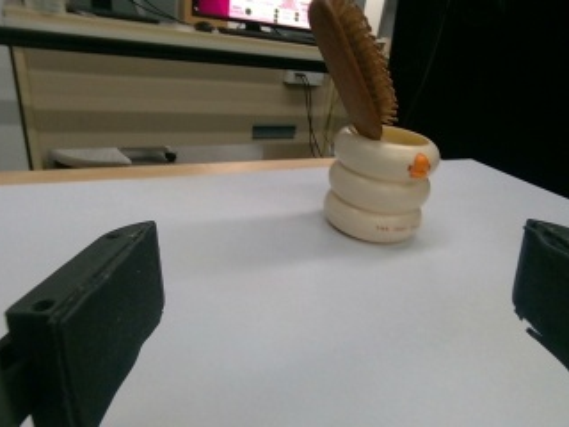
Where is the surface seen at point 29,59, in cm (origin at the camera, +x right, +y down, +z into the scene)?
(-78.2, -47.2, 119.0)

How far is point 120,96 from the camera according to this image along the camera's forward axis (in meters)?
1.36

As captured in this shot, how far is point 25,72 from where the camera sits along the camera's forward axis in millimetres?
1204

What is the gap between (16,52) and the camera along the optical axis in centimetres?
117.2

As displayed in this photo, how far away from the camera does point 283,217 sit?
1.319ft

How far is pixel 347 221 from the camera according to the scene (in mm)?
374

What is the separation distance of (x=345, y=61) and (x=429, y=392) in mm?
244

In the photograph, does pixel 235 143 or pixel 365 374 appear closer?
pixel 365 374

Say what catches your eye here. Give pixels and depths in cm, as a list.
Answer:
- cream ribbed cup (377, 189): 34.9 cm
- brown wooden hairbrush (354, 63): 30.5 cm

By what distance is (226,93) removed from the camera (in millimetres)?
1522

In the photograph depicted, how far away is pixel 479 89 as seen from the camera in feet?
4.99

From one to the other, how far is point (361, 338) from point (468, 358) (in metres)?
0.07

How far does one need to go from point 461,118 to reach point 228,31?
3.471 ft

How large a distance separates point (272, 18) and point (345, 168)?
165.1cm

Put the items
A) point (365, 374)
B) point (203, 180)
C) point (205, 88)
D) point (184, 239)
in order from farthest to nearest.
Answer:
1. point (205, 88)
2. point (203, 180)
3. point (184, 239)
4. point (365, 374)

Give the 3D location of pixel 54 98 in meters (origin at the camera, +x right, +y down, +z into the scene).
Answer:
(-0.753, -0.376, 1.270)

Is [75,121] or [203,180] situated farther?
[75,121]

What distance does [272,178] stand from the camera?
502mm
